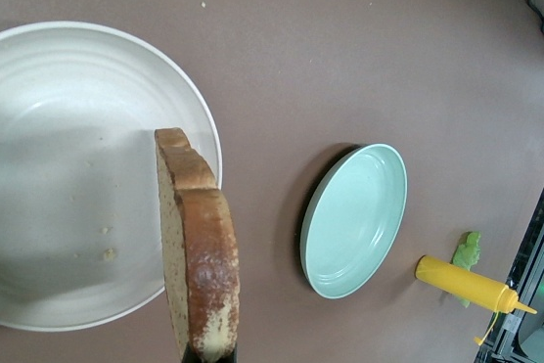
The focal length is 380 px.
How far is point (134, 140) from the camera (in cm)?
26.5
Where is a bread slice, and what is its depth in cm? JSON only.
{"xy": [199, 247], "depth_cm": 12.6}
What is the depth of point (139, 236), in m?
0.284
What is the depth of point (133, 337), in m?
0.333
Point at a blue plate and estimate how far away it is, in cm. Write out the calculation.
Position in the image: (355, 209)
Opposite edges: (322, 295), (382, 144)
Size in pixels = √((382 - 322)² + (295 - 144)²) = 162 px
True size ≈ 19.4 cm
Distance = focal length · true size / size in pixels = 380 · 19.4 / 162 = 45.5 cm
